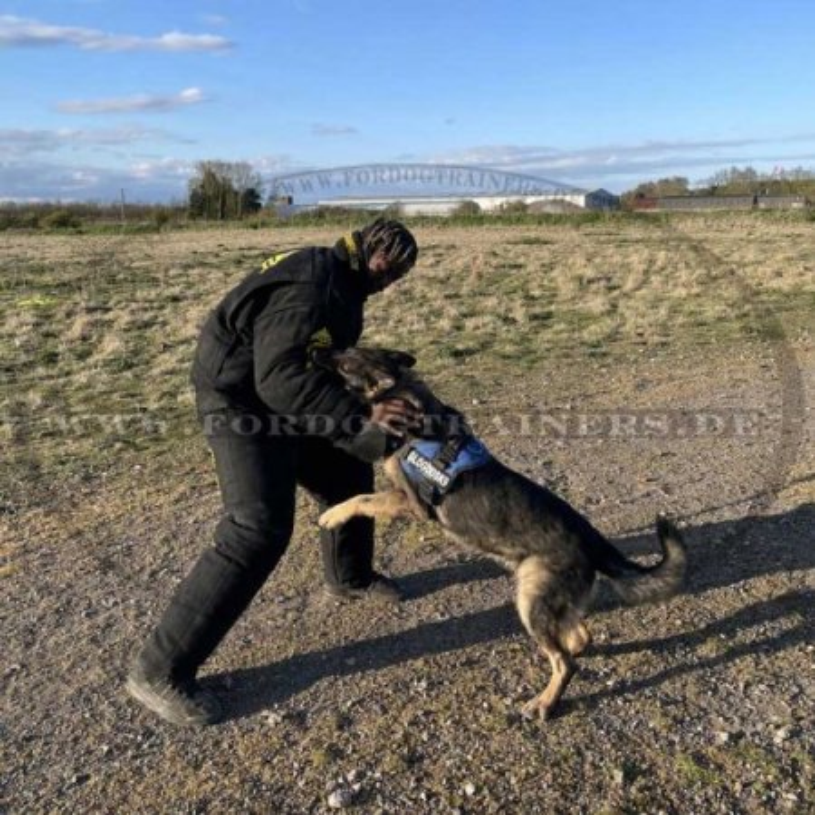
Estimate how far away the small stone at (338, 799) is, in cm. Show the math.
Edges: (327, 798), (353, 798)
Real size ≈ 9.1 cm
Size in pixels = 353 − 327 = 26 px
Focal length ≈ 960 px
Distance = focal length × real size ÷ size in pixels = 960 × 9.1 ÷ 26 = 336.0 cm
